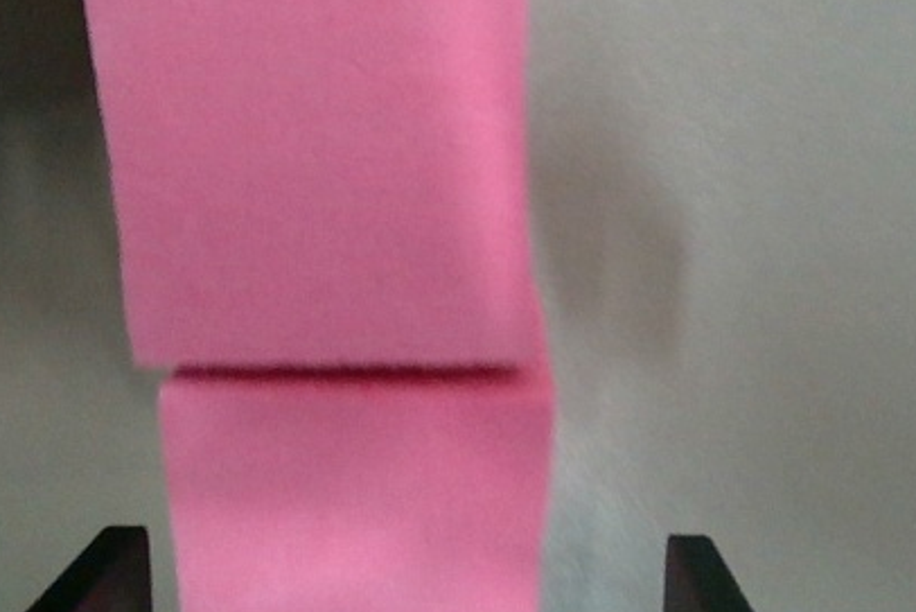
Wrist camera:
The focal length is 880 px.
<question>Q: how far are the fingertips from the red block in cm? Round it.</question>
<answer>3cm</answer>
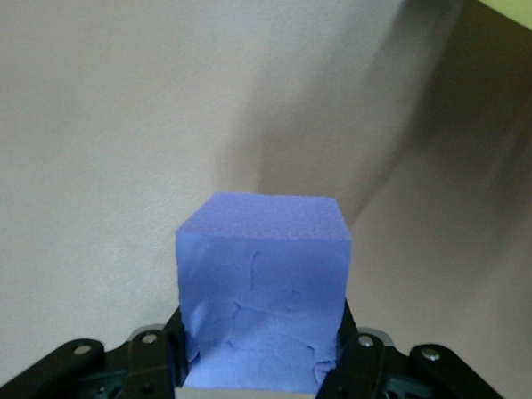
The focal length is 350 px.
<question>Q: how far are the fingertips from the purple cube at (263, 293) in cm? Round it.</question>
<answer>5cm</answer>
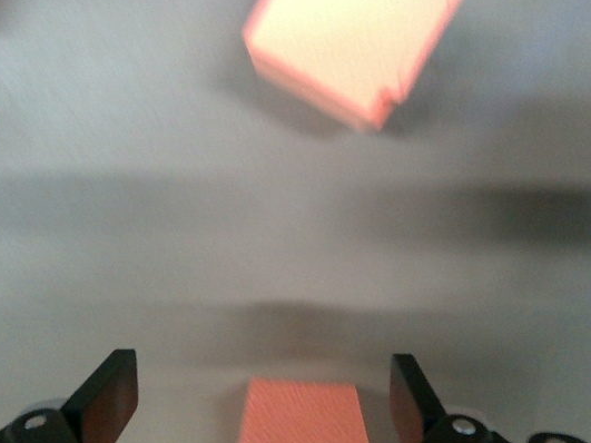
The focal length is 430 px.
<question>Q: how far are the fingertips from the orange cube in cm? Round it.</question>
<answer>7cm</answer>
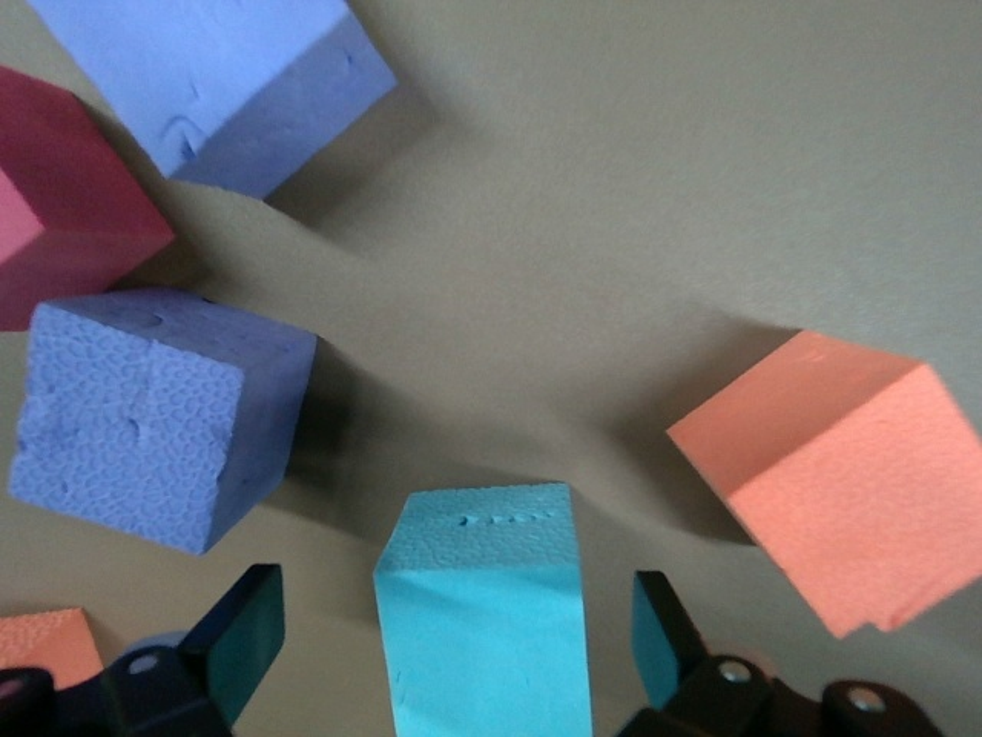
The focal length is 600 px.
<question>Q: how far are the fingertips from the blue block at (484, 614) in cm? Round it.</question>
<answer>1cm</answer>
